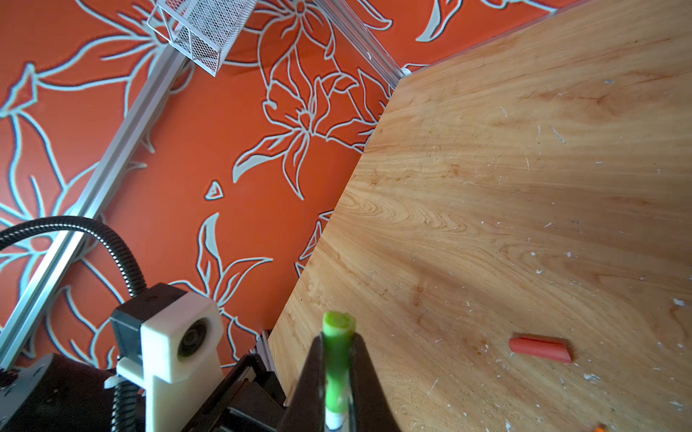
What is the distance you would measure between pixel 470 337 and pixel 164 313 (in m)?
0.275

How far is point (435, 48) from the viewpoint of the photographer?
0.541 meters

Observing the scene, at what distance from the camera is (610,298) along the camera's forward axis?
192mm

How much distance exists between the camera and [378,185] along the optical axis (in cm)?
50.8

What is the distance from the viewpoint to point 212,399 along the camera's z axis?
16.2cm

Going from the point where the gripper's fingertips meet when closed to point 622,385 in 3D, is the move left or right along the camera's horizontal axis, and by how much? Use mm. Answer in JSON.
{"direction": "right", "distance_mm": 201}

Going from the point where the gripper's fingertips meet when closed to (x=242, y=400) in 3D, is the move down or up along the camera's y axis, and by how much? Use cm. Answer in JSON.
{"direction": "down", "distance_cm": 6.4}

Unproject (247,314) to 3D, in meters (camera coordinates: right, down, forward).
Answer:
(-0.228, 0.247, 0.606)

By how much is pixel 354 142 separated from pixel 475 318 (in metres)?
0.505

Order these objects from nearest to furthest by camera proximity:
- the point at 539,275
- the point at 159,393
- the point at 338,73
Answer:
1. the point at 159,393
2. the point at 539,275
3. the point at 338,73

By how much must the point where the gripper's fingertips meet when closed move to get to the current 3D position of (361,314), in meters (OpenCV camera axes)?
(0.038, 0.108, 0.295)

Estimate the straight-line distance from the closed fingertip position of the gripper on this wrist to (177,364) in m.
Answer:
0.088

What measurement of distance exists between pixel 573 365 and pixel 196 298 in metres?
0.282

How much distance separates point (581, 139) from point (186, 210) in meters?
0.636

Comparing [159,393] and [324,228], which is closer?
[159,393]

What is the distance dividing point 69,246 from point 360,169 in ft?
1.873

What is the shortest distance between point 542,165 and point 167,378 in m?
0.373

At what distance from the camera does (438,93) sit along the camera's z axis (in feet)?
1.581

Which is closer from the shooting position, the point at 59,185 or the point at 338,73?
the point at 59,185

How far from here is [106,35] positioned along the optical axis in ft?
1.367

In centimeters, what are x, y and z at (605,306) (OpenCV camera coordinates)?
(21.2, 7.3, 19.2)

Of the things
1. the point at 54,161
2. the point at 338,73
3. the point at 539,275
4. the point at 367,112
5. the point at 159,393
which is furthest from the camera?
the point at 367,112

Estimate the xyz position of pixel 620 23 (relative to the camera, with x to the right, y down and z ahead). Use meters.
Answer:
(0.321, -0.198, 0.275)

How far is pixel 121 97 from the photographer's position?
43.8cm

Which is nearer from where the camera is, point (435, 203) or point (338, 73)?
point (435, 203)

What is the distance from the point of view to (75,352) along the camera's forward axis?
46.5 centimetres

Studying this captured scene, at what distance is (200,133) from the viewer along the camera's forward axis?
501 millimetres
